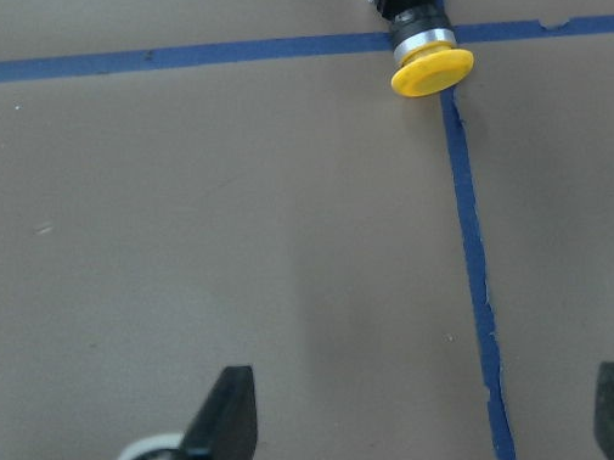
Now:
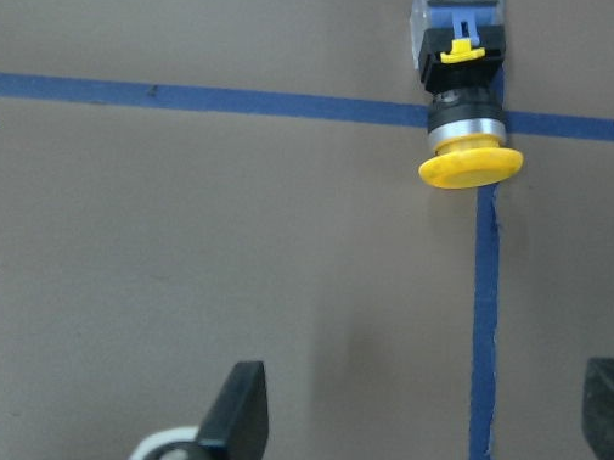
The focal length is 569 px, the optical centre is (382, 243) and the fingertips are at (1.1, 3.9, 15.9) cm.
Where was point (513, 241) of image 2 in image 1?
[477, 132]
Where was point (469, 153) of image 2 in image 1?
[431, 57]
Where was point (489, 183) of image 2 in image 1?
[449, 85]
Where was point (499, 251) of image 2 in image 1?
[466, 141]
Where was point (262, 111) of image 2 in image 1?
[247, 58]
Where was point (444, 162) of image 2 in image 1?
[412, 69]
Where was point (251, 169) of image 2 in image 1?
[247, 110]
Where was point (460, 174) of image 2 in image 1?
[426, 78]
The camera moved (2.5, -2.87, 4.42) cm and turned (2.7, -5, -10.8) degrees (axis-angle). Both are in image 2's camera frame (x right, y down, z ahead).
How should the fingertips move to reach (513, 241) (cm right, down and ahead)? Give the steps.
Same point in image 1: (477, 132)
Lens distortion: small
Without the rotation = (477, 132) rotated by (-2.7, 5, 10.8) degrees = (545, 182)
Shift in y = 182 − 241 = -59 px
Pixels from centre = 182 − 243 = -61 px
Depth = (focal length × move down − pixels from centre × move ahead) ÷ shift = (569 × (-2.87) − (-61) × 4.42) ÷ (-59) = (-1633.03 − (-269.62)) ÷ (-59) = -1363.41 ÷ (-59) = 23.1 cm
Right of the camera = (x − centre x) × depth ÷ focal length = (513 − 382) × 23.1 ÷ 569 = 5.3 cm
Down from the camera = (y − centre y) × depth ÷ focal length = (241 − 243) × 23.1 ÷ 569 = -0.1 cm
From the fingertips = (right, down, depth) − fingertips = (5.3, -0.1, 23.1) − (1.1, 3.9, 15.9) = (4.2, -4.0, 7.2) cm
Would the fingertips close on that exact spot? no
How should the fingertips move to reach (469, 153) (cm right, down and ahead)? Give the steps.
Same point in image 1: (431, 57)
Lens distortion: small
Without the rotation = (431, 57) rotated by (-2.7, 5, 10.8) degrees = (512, 101)
Shift in y = 101 − 153 = -52 px
Pixels from centre = 101 − 243 = -142 px
Depth = (focal length × move down − pixels from centre × move ahead) ÷ shift = (569 × (-2.87) − (-142) × 4.42) ÷ (-52) = (-1633.03 − (-627.64)) ÷ (-52) = -1005.39 ÷ (-52) = 19.3 cm
Right of the camera = (x − centre x) × depth ÷ focal length = (469 − 382) × 19.3 ÷ 569 = 3.0 cm
Down from the camera = (y − centre y) × depth ÷ focal length = (153 − 243) × 19.3 ÷ 569 = -3.1 cm
From the fingertips = (right, down, depth) − fingertips = (3.0, -3.1, 19.3) − (1.1, 3.9, 15.9) = (1.9, -7.0, 3.4) cm
Would the fingertips close on that exact spot? no
